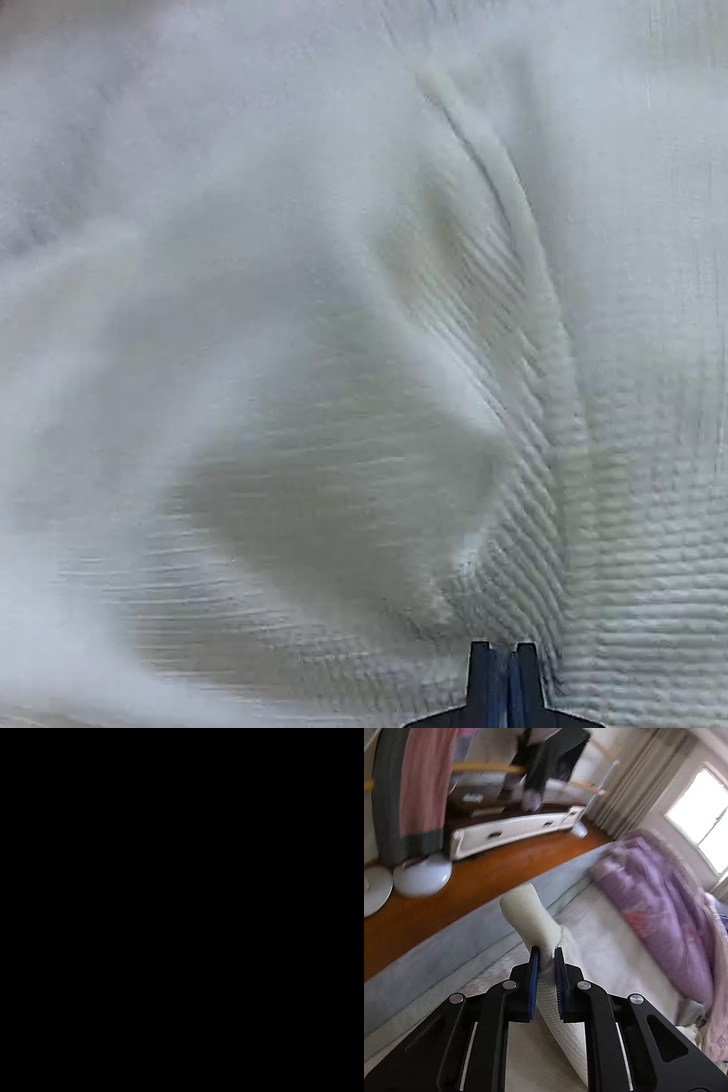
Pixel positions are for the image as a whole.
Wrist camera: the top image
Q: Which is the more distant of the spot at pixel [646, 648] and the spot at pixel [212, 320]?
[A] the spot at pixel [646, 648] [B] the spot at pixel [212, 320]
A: [B] the spot at pixel [212, 320]
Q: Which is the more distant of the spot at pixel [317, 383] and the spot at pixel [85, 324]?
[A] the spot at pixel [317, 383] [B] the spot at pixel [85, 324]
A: [B] the spot at pixel [85, 324]
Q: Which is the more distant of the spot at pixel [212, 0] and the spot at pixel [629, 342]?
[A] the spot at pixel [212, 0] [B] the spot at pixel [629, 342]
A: [A] the spot at pixel [212, 0]
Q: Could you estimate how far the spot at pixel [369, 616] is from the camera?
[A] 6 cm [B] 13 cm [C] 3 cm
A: [B] 13 cm
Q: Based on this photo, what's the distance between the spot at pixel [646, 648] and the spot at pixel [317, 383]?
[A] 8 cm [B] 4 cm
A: [A] 8 cm
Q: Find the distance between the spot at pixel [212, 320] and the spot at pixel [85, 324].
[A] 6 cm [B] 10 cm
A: [A] 6 cm
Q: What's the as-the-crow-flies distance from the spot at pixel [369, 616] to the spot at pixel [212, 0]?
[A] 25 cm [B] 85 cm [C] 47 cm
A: [A] 25 cm
